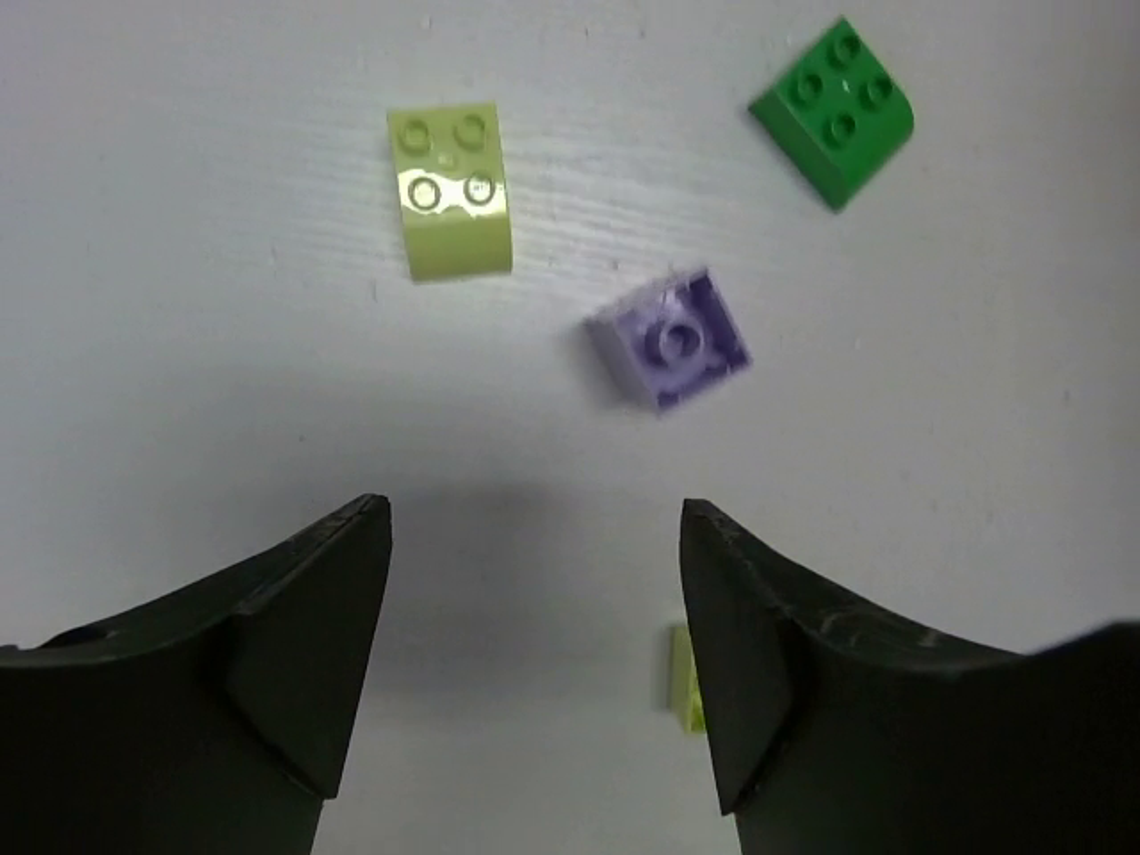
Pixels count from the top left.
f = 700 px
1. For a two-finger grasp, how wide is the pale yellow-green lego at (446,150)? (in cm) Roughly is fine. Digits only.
3
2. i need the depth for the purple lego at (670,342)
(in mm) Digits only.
202
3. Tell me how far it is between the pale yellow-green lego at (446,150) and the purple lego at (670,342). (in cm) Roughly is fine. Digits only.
8
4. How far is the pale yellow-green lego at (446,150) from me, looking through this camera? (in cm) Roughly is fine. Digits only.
20
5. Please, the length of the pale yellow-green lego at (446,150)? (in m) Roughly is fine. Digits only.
0.05
